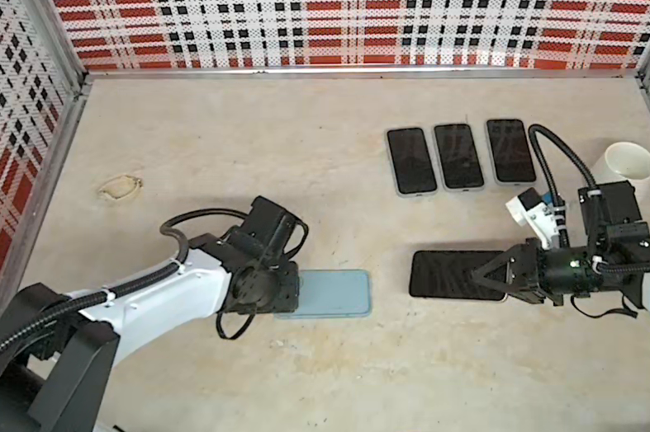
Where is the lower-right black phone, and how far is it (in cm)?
(457, 148), 117.6 cm
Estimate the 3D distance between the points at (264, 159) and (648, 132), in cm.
72.4
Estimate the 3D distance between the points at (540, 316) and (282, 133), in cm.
53.9
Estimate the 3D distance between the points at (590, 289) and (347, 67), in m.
0.712
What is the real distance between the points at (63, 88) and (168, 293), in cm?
83.9
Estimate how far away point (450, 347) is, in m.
0.882
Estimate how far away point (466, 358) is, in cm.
87.4
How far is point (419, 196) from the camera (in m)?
1.040
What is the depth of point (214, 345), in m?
0.890
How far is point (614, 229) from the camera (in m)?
0.697
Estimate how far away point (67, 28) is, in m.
1.176
